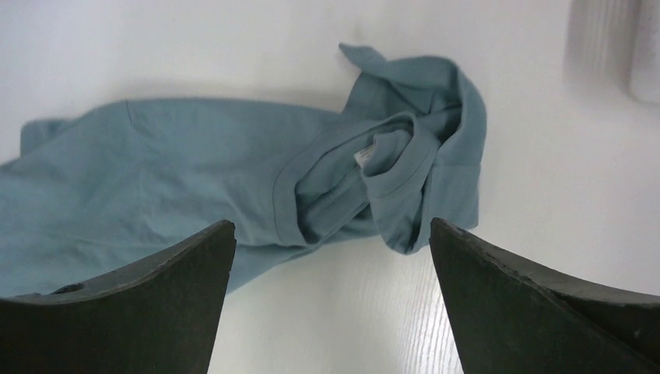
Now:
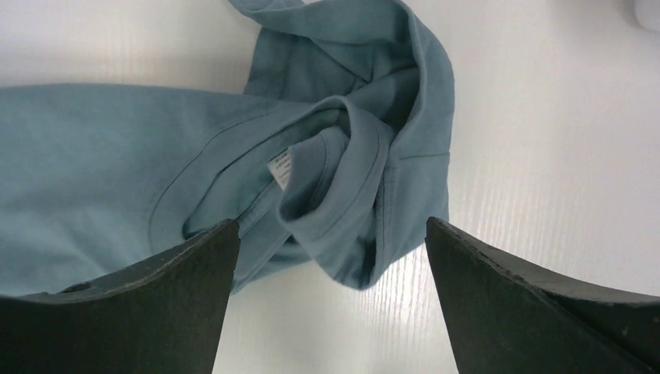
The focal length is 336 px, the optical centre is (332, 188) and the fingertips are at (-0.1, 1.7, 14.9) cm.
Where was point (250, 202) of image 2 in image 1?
[338, 181]
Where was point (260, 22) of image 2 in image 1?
[361, 68]
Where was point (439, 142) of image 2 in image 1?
[473, 156]
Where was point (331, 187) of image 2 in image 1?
[397, 163]
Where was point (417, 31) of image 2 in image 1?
[462, 80]
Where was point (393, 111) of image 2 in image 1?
[443, 133]
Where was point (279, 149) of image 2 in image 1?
[364, 144]
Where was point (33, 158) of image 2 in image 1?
[211, 141]
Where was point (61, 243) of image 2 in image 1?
[220, 193]
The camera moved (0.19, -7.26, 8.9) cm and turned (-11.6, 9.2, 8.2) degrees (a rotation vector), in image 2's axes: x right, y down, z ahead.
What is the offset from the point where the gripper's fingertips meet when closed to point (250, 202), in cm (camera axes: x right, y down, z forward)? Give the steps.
Match in image 1: (338, 181)
Lens distortion: small
Without the rotation = (338, 181) rotated by (11.6, -9.2, -8.2) degrees = (277, 114)
Parallax in y = 114 - 202 = -88 px
Pixels from centre = 114 - 188 = -74 px
Depth = (focal length × move down - pixels from centre × move ahead) / parallax = (336 × (-7.26) - (-74) × 8.9) / (-88) = (-2439.36 - (-658.6)) / (-88) = -1780.76 / (-88) = 20.2 cm
Right of the camera = (x - centre x) × depth / focal length = (250 - 332) × 20.2 / 336 = -4.9 cm
Down from the camera = (y - centre y) × depth / focal length = (202 - 188) × 20.2 / 336 = 0.8 cm
Offset = (right, down, depth) - fingertips = (-4.9, 0.8, 20.2) - (-0.1, 1.7, 14.9) = (-4.8, -0.9, 5.3) cm
Between the fingers? no
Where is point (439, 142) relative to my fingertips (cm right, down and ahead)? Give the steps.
Match in image 1: (473, 156)
Lens distortion: small
Without the rotation = (473, 156) rotated by (11.6, -9.2, -8.2) degrees = (407, 72)
Parallax in y = 72 - 142 = -70 px
Pixels from centre = 72 - 188 = -116 px
Depth = (focal length × move down - pixels from centre × move ahead) / parallax = (336 × (-7.26) - (-116) × 8.9) / (-70) = (-2439.36 - (-1032.4)) / (-70) = -1406.96 / (-70) = 20.1 cm
Right of the camera = (x - centre x) × depth / focal length = (439 - 332) × 20.1 / 336 = 6.4 cm
Down from the camera = (y - centre y) × depth / focal length = (142 - 188) × 20.1 / 336 = -2.8 cm
Offset = (right, down, depth) - fingertips = (6.4, -2.8, 20.1) - (-0.1, 1.7, 14.9) = (6.5, -4.5, 5.2) cm
Between the fingers? no
